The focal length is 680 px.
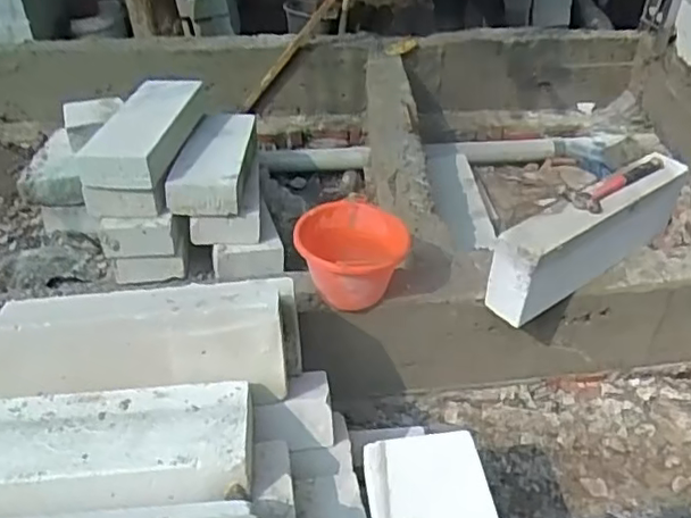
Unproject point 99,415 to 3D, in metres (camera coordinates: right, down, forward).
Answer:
(-0.409, 0.260, 1.130)

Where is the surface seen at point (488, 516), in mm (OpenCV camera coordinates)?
(230, 416, 1093)

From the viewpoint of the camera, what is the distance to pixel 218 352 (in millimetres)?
1208

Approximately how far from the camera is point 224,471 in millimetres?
1057

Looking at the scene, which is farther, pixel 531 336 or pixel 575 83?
pixel 575 83

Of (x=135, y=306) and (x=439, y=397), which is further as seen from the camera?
(x=439, y=397)

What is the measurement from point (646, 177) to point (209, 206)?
105.8 centimetres

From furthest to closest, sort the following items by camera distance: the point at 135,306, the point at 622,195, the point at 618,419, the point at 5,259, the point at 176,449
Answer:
the point at 5,259 → the point at 618,419 → the point at 622,195 → the point at 135,306 → the point at 176,449

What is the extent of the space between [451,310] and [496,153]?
3.796 ft

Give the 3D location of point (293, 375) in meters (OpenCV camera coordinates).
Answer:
(-0.105, 0.237, 1.380)

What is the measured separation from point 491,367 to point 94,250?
1116 millimetres

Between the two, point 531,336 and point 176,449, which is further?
point 531,336

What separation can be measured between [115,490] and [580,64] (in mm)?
2225

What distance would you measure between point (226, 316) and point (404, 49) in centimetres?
140.9

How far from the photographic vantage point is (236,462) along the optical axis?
3.492 ft

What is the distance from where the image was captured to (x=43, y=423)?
43.89 inches

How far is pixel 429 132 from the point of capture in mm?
2342

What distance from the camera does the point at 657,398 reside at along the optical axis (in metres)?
1.665

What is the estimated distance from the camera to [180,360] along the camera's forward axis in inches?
47.45

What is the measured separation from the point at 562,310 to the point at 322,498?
27.18 inches

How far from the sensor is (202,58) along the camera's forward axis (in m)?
2.293

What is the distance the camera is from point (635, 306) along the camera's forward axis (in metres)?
1.565

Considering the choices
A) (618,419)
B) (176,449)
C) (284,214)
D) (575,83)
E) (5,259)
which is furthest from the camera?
(575,83)
